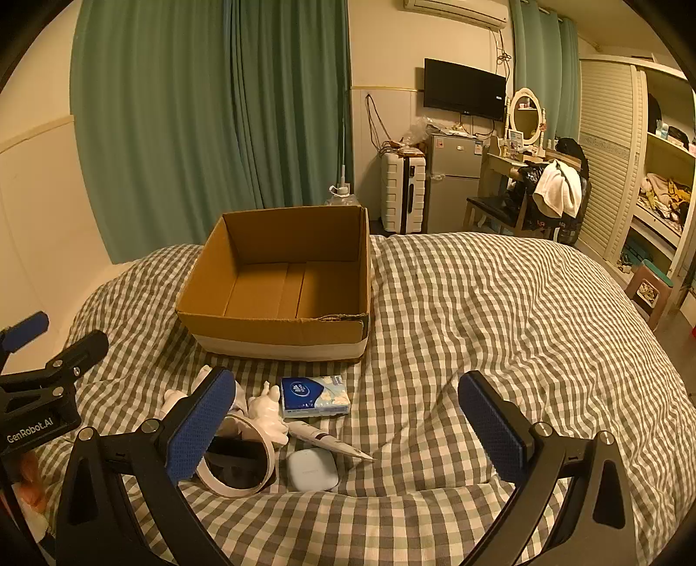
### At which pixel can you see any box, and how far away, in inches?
(279, 279), 16 inches

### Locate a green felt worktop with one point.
not in the image

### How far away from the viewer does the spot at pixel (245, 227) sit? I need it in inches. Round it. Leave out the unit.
15

